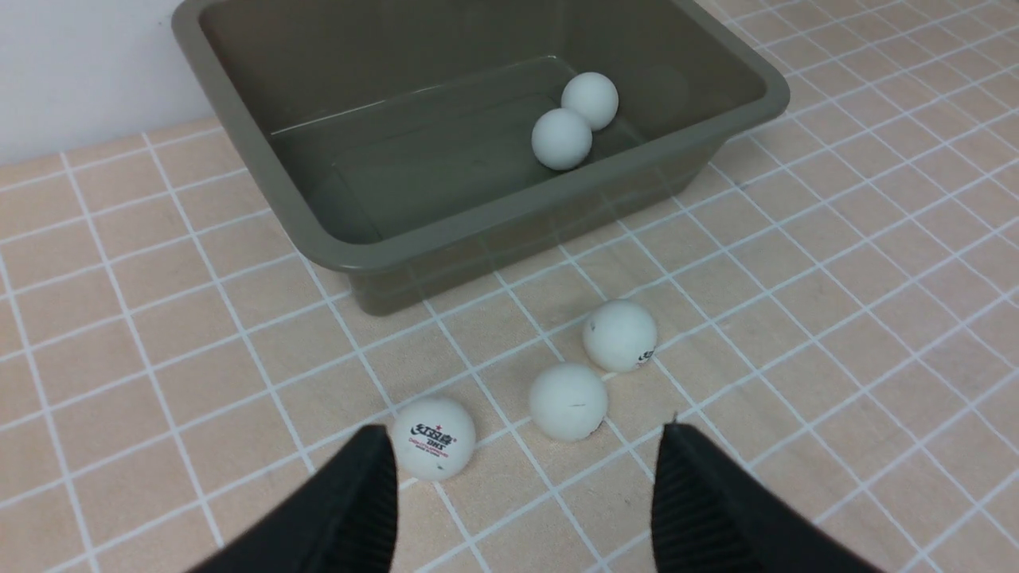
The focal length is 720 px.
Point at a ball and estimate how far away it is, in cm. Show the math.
Pixel: (568, 388)
Opposite edges: (529, 402), (607, 402)
Size in the image = 607 - 529 = 78 px
True size ≈ 3.7 cm
Distance from the camera = focal length * true size / size in the image = 720 * 3.7 / 78 = 34.2 cm
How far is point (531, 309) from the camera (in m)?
0.41
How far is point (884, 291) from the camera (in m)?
0.47
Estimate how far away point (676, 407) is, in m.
0.39
